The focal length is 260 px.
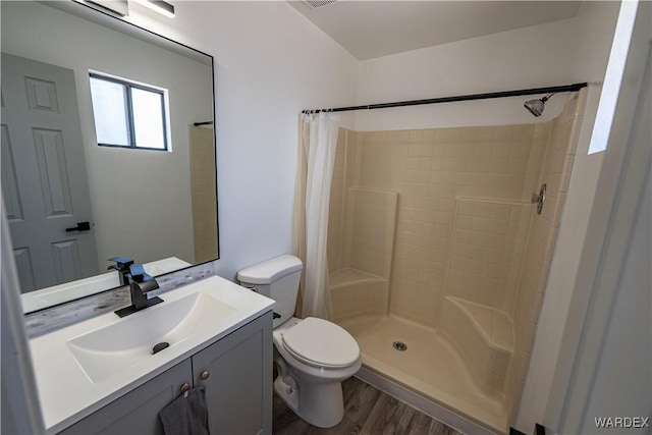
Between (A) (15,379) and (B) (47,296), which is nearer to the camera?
(A) (15,379)

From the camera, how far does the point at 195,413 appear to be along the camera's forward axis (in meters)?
0.89

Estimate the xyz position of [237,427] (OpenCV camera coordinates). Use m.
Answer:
(-0.37, 0.89, 1.10)

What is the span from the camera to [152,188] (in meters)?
1.18

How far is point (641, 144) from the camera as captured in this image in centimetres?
35

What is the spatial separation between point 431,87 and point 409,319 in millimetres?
2041

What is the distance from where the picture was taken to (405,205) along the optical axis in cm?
234

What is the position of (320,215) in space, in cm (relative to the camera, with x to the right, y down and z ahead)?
(-4, -1, 185)

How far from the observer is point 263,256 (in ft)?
5.59

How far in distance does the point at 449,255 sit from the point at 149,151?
7.14 ft

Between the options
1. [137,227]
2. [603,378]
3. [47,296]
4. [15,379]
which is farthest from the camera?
[137,227]

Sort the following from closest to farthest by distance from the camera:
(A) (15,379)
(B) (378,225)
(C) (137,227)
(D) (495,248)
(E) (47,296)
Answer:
(A) (15,379), (E) (47,296), (C) (137,227), (D) (495,248), (B) (378,225)

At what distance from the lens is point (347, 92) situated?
7.62ft

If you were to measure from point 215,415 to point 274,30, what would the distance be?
1.96m

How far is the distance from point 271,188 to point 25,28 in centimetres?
114

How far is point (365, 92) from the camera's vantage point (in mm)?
2424

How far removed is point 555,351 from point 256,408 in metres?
1.38

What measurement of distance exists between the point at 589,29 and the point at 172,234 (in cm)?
228

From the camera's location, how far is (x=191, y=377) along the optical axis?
892mm

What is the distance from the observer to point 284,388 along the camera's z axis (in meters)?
1.66

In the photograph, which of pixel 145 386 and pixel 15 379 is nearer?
pixel 15 379

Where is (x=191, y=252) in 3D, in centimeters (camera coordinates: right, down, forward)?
(-69, 18, 133)
